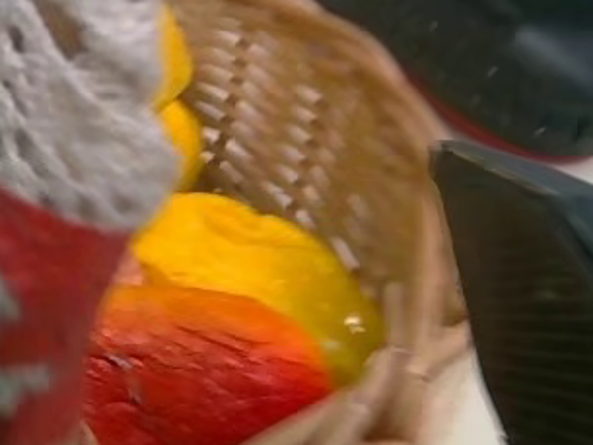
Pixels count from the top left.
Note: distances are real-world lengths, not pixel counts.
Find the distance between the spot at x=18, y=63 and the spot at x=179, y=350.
Best guess: 10.2 centimeters.
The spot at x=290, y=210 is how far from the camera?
Roughly 25.1 centimeters from the viewpoint.
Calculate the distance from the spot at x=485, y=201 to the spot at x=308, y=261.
Close to 12.2 centimeters.
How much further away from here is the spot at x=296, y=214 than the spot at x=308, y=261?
Depth difference is 3.6 centimeters.
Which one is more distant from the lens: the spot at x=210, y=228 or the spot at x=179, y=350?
The spot at x=210, y=228 is farther.
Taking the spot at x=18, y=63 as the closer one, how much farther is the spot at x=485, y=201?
Roughly 3.6 centimeters farther from the camera.
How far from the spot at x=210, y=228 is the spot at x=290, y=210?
roughly 4.7 centimeters
